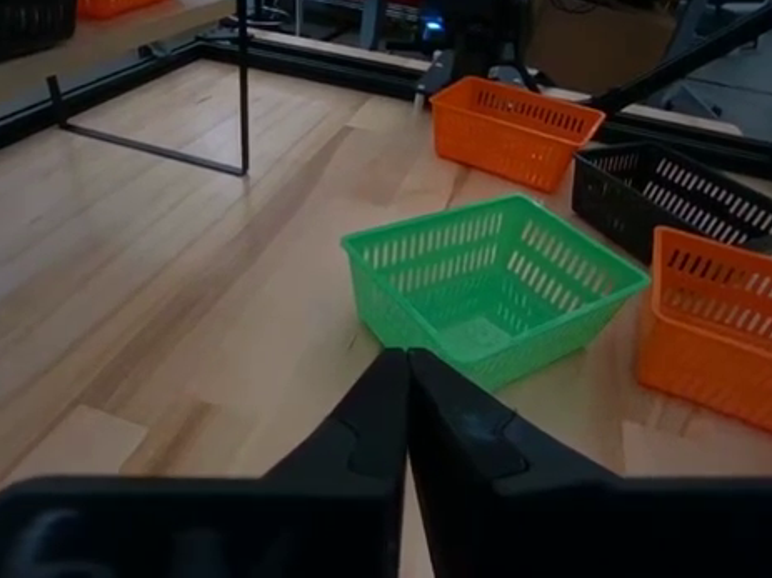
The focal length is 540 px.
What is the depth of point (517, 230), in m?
0.385
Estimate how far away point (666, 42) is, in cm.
207.5
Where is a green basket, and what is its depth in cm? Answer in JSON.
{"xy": [489, 287], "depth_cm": 39.6}
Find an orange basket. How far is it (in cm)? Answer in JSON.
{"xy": [764, 333], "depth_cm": 37.1}
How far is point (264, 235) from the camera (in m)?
0.423
